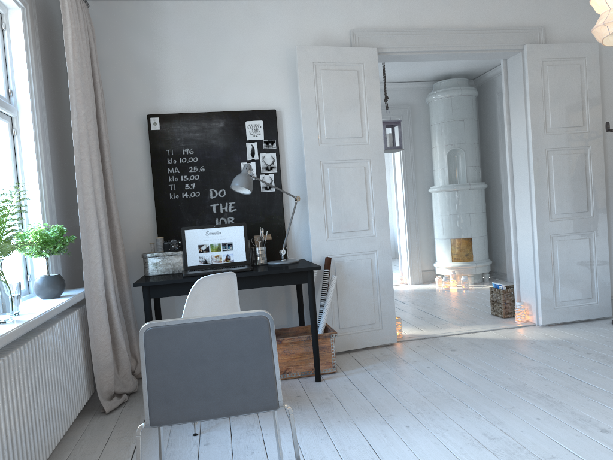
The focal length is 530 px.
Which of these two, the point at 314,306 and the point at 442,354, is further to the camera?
the point at 442,354

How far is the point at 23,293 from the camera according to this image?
289 cm

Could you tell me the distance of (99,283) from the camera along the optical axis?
3.14 m

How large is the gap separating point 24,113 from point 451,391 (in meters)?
2.89

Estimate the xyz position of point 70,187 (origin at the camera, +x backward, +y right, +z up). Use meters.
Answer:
(-3.67, -1.63, 0.36)

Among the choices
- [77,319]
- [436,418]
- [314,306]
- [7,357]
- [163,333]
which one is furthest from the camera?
[314,306]

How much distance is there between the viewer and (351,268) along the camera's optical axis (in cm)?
410

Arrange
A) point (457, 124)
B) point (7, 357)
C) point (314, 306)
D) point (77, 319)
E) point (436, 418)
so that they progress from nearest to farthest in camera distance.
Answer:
point (7, 357) < point (436, 418) < point (77, 319) < point (314, 306) < point (457, 124)

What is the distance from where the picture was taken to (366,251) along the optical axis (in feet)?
13.6

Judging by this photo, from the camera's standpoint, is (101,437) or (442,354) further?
(442,354)

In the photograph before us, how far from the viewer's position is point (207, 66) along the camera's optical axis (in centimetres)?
399

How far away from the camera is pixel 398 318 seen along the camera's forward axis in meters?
4.41

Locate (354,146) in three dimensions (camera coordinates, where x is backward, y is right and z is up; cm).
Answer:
(-409, 37, 72)

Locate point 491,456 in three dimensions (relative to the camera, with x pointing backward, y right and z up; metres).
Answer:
(-2.27, 0.79, -0.93)

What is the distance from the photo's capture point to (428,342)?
426 centimetres

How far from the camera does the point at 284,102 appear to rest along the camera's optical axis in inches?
161

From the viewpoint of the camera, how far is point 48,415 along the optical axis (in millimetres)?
2382

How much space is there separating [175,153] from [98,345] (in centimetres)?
151

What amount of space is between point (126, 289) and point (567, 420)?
2760mm

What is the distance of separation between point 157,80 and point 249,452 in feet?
8.99

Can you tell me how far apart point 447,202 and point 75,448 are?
18.2ft

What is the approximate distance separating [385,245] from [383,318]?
22.6 inches

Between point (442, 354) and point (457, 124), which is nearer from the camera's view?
point (442, 354)
